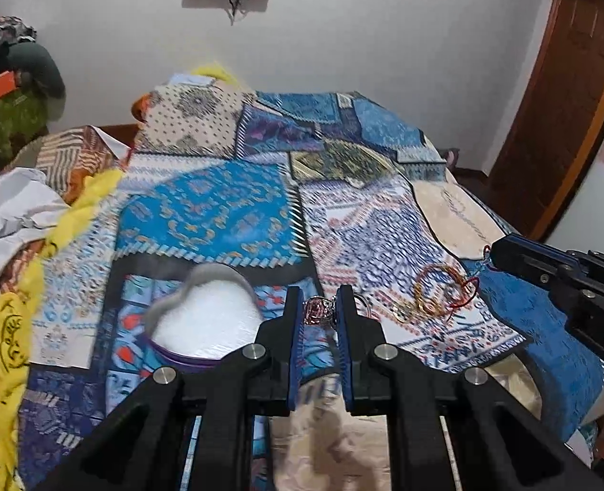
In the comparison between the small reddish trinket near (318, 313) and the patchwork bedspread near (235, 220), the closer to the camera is the small reddish trinket.
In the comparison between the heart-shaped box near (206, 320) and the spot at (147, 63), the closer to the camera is the heart-shaped box near (206, 320).
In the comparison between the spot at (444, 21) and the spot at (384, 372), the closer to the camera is the spot at (384, 372).
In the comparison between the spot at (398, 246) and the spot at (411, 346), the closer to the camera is the spot at (411, 346).
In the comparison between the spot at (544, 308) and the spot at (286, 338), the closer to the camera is the spot at (286, 338).
